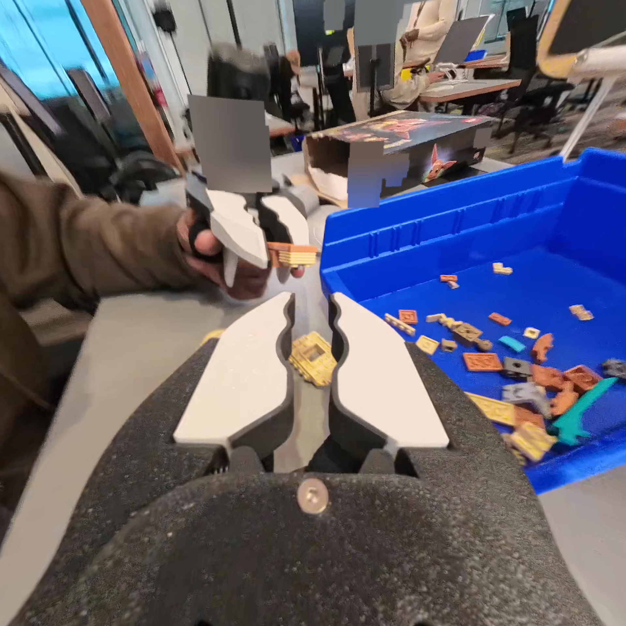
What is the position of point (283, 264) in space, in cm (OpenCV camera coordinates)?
(-1.7, -2.8, 15.0)

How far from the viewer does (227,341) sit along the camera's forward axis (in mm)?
93

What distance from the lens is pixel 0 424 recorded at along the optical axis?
0.22 meters

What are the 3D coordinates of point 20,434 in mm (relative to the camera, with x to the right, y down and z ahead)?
(-266, 110, 238)

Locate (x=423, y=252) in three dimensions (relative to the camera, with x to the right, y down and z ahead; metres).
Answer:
(0.114, -0.062, 0.272)

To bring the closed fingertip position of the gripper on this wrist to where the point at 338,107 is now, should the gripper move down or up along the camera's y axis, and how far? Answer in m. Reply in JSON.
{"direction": "up", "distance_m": 1.699}

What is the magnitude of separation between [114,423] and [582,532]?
326mm

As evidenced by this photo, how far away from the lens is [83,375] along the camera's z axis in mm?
267

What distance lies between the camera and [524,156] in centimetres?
265.6

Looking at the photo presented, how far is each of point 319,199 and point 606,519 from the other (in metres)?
0.48

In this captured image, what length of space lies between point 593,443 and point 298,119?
5045 millimetres

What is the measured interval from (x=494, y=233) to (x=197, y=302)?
355mm

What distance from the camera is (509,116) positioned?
345.1cm

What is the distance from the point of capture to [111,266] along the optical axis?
0.32m

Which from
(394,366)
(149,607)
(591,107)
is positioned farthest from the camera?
(591,107)

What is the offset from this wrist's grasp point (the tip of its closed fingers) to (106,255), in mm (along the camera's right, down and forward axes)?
(-243, -59, 165)

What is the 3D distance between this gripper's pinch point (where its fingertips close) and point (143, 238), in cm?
25.4

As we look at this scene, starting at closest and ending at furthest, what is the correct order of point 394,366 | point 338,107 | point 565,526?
point 394,366 < point 565,526 < point 338,107

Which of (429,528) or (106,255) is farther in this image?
(106,255)

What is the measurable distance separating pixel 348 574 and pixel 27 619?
1.89 inches

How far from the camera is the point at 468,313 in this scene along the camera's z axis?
0.26 m

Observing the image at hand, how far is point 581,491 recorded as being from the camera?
6.01 inches

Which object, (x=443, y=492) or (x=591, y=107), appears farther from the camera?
(x=591, y=107)

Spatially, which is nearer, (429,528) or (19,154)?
(429,528)

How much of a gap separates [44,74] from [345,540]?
6179 millimetres

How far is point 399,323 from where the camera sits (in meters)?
0.25

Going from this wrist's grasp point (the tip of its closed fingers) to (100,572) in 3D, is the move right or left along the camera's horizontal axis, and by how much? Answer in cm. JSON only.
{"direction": "left", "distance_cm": 3.2}
